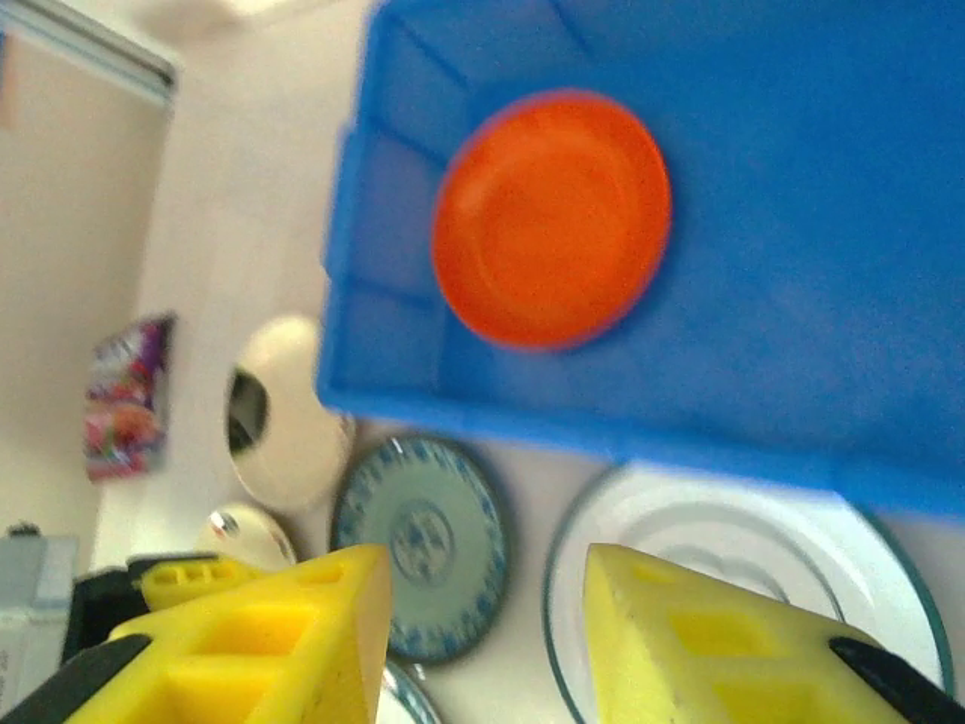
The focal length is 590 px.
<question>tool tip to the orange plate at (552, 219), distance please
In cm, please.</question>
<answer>29.2</answer>
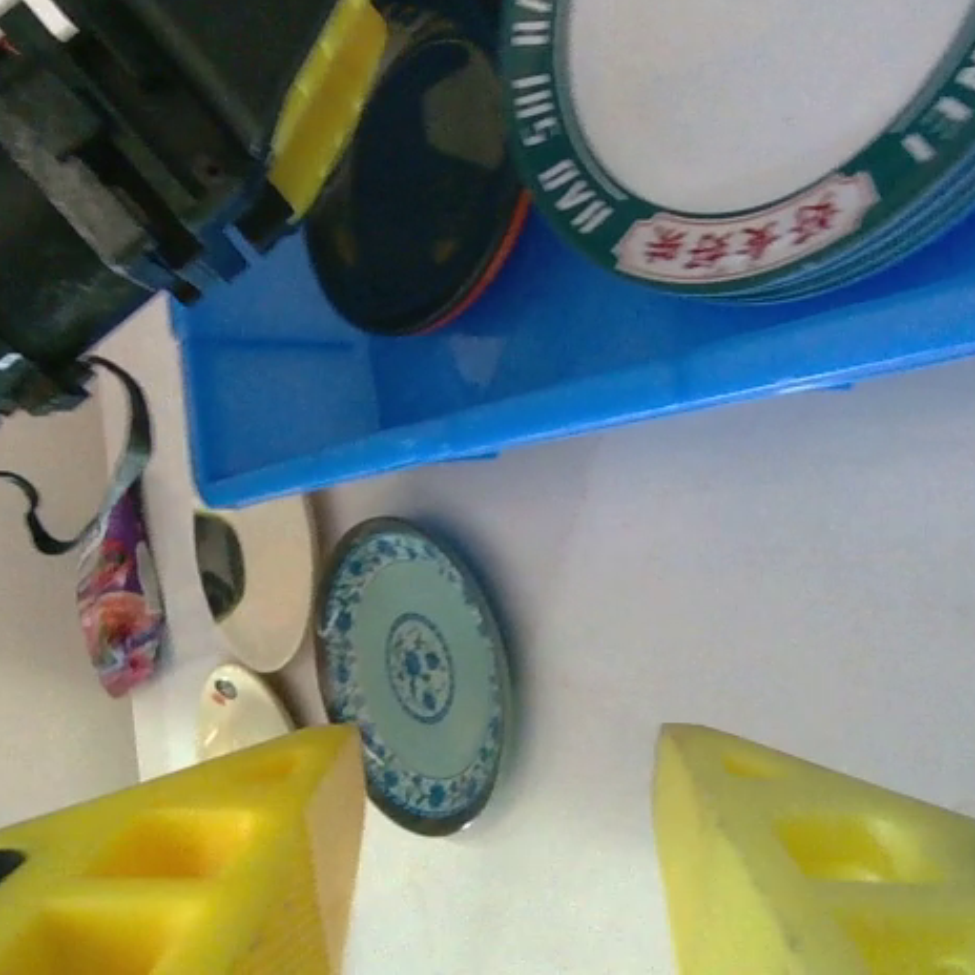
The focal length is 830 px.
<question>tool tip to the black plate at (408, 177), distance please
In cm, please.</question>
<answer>30.6</answer>
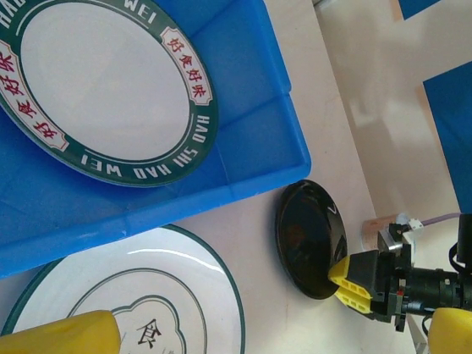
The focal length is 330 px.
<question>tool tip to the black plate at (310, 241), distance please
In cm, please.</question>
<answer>34.1</answer>
